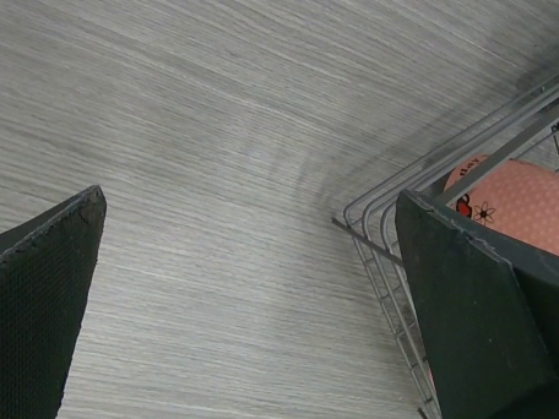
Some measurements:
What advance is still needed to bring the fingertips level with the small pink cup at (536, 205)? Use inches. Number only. 2.4
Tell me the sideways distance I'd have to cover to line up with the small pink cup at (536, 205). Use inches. 6.2 right
